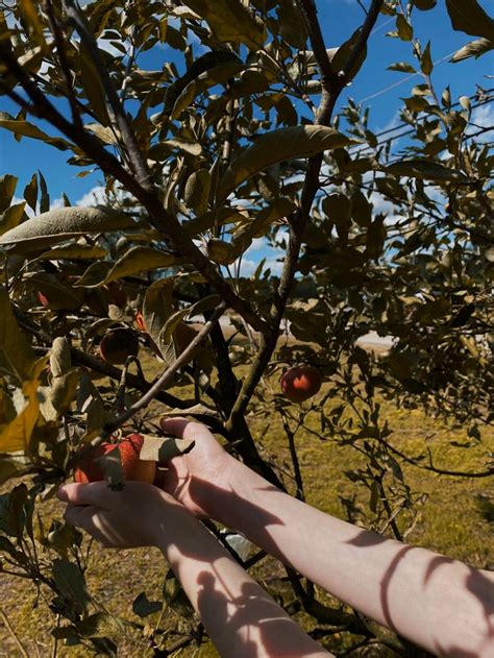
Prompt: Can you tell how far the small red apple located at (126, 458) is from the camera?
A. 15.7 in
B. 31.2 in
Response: B. 31.2 in

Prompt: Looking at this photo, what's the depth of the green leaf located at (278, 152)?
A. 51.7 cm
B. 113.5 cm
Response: A. 51.7 cm

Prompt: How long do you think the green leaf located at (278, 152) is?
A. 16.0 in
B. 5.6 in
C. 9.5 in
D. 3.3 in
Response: D. 3.3 in

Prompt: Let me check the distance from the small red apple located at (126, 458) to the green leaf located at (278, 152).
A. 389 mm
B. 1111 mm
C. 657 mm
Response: A. 389 mm

